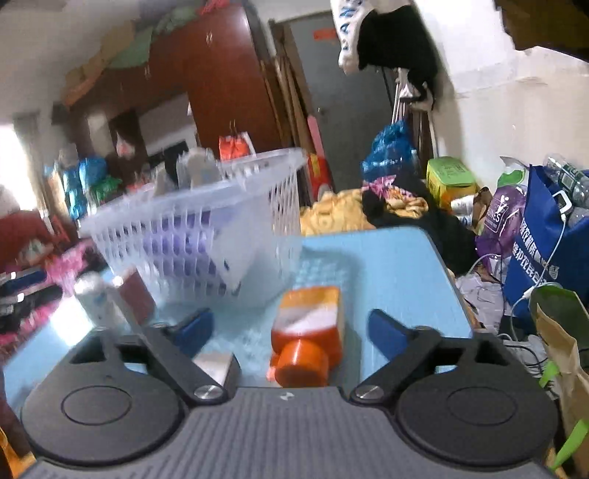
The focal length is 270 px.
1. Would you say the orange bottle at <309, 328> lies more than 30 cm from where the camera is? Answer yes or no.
No
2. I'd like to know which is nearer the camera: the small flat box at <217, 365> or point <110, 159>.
That would be the small flat box at <217, 365>.
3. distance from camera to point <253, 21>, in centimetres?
I'd say 199.8 cm.
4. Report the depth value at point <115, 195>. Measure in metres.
Around 2.649 m.
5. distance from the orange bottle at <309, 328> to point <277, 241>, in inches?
It comes to 4.4 in.
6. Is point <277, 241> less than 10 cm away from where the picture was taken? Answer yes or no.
No
